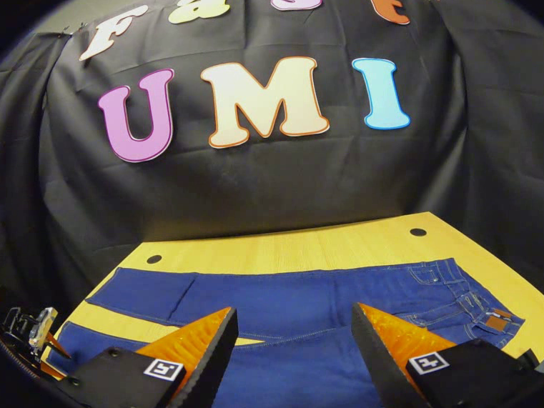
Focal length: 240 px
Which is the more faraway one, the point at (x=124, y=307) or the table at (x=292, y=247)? The table at (x=292, y=247)
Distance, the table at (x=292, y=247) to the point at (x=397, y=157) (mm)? Approximately 469 millimeters
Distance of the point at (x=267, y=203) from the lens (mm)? Approximately 692 millimeters
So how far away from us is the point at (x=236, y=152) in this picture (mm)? Approximately 633 millimeters
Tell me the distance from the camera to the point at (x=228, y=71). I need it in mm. Approximately 548 millimeters
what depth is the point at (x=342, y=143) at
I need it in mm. Approximately 633 millimeters
